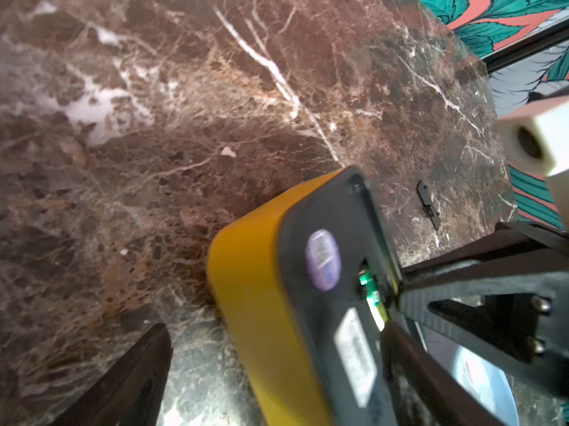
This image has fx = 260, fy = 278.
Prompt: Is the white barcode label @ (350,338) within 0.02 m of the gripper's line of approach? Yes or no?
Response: no

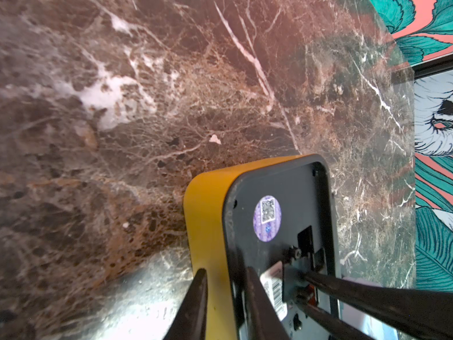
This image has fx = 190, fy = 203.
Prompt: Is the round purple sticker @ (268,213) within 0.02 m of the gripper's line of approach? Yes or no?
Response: no

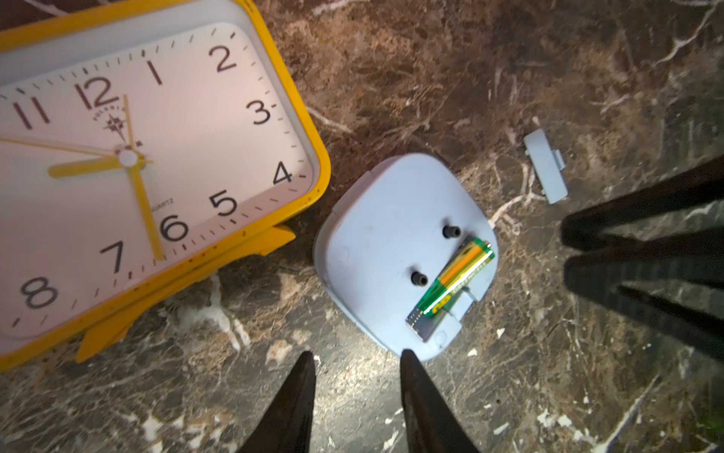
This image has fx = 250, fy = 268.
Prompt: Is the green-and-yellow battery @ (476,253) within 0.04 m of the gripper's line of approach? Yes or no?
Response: no

